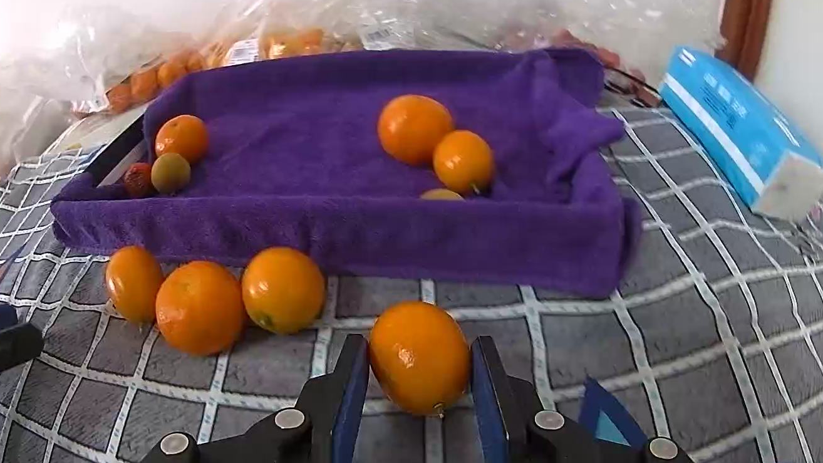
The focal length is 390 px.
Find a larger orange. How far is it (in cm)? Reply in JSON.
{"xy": [420, 360], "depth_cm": 10.4}
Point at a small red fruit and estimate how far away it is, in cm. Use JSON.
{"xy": [138, 173], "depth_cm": 20.2}
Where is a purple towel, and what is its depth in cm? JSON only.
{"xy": [295, 168], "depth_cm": 22.6}
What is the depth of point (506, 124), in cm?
25.9
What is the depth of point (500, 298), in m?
0.157
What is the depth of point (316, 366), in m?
0.138
